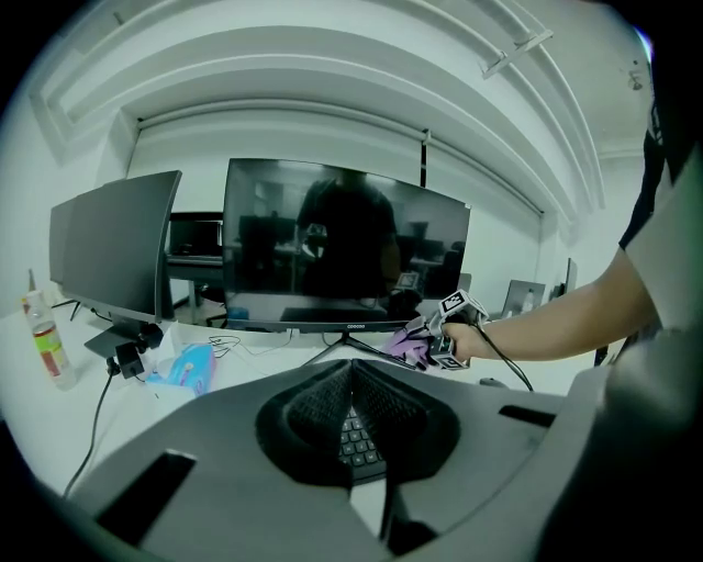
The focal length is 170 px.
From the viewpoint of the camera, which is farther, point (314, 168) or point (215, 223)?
point (215, 223)

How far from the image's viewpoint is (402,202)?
37.1cm

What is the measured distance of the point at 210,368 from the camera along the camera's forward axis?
0.28 metres

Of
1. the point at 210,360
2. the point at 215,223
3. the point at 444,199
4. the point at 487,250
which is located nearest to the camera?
the point at 210,360

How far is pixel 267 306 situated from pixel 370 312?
0.815ft

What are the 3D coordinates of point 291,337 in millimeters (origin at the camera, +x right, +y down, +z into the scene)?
(-194, 195, 514)

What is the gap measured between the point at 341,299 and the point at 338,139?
80.7 centimetres

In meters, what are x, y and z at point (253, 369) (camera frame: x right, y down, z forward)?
(-0.241, 0.226, 0.348)

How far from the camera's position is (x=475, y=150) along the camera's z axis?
775 millimetres

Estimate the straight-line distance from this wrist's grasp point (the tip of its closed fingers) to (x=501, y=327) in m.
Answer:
0.30

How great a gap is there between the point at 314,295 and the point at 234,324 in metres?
0.21

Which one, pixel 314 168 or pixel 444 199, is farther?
pixel 444 199

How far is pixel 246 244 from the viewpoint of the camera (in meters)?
0.31

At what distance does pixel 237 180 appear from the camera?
27.8 cm

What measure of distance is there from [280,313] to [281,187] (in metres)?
0.28

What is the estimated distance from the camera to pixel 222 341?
0.42 metres

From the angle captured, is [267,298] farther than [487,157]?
No

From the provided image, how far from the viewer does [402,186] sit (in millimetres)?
362

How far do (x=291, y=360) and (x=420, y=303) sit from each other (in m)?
0.39

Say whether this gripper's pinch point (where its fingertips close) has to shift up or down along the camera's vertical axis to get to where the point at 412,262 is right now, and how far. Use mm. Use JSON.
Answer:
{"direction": "up", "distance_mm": 94}

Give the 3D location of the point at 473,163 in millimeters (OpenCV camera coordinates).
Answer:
(854, -803, 856)

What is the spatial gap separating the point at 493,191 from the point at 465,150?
42.2 centimetres

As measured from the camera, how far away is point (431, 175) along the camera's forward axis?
83.1 cm

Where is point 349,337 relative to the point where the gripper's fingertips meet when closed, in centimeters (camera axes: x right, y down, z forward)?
(-1.1, 13.7, 40.6)

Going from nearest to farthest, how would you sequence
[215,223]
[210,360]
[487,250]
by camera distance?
[210,360] < [215,223] < [487,250]

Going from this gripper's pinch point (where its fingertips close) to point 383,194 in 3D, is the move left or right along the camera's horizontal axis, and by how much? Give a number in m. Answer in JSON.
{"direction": "right", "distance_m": 0.069}

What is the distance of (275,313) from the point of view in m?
0.36
